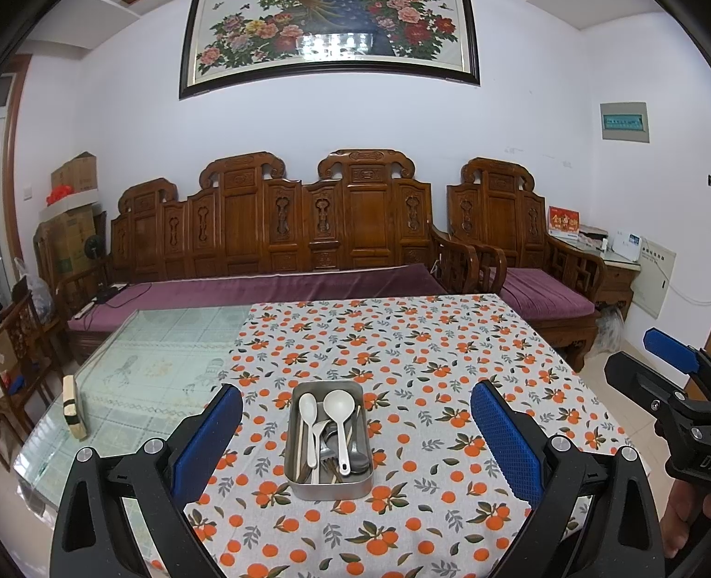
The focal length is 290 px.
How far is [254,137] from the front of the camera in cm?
138.1

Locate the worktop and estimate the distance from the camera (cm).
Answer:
[451, 342], 68.3 cm

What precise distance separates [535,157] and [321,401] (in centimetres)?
188.3

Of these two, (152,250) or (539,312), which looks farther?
(152,250)

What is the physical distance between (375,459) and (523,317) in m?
0.931

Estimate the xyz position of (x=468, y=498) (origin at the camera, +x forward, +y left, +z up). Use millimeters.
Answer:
(305, -164, -299)

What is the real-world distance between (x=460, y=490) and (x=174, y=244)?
5.898ft

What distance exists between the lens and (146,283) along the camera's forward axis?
4.776 ft

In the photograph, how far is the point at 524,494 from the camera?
5.7 cm

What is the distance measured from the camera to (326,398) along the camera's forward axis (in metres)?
0.482

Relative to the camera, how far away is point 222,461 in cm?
36.8

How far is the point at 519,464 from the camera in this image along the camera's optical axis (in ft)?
0.212

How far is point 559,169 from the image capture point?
4.749 feet

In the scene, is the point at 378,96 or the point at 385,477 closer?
the point at 385,477

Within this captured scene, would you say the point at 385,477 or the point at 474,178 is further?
the point at 474,178

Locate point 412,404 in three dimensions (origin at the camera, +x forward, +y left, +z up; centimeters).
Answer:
(49.9, -10.8, -21.7)

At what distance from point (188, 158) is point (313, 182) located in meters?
0.810

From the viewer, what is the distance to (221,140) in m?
1.367
